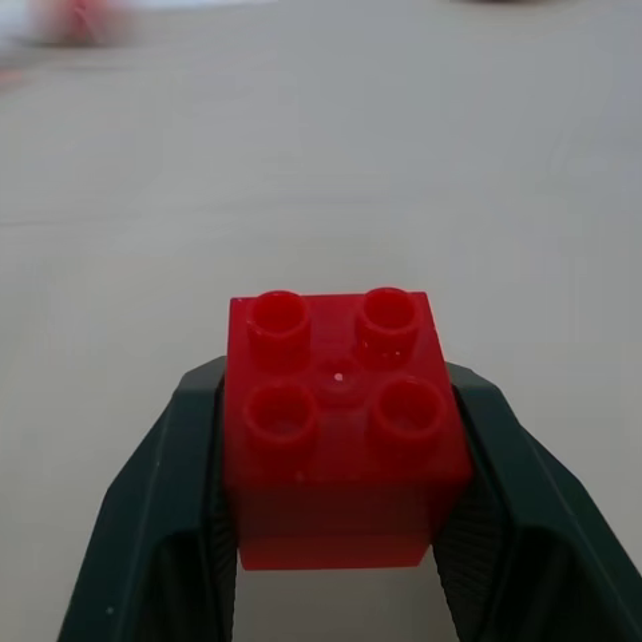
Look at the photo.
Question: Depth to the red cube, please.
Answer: ~2.5 inches

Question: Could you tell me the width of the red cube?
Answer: ~1.2 inches

